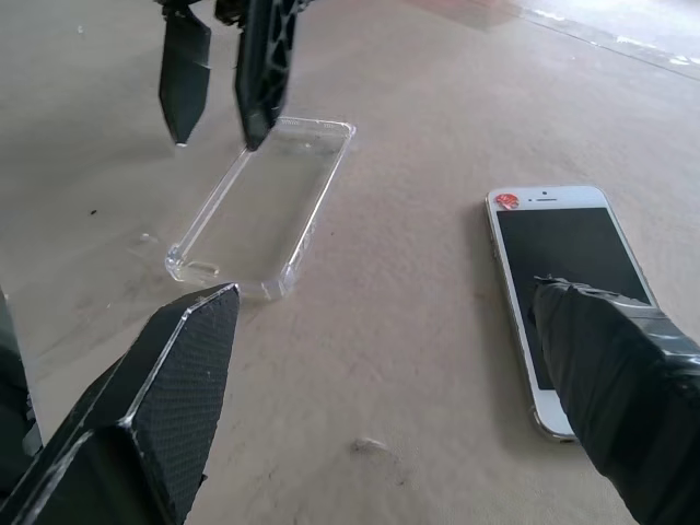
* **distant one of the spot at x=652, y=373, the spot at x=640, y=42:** spot at x=640, y=42
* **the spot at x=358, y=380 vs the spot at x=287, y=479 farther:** spot at x=358, y=380
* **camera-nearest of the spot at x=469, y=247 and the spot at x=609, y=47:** spot at x=469, y=247
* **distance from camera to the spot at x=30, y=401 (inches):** 6.4
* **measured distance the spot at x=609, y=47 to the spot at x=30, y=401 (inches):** 15.2
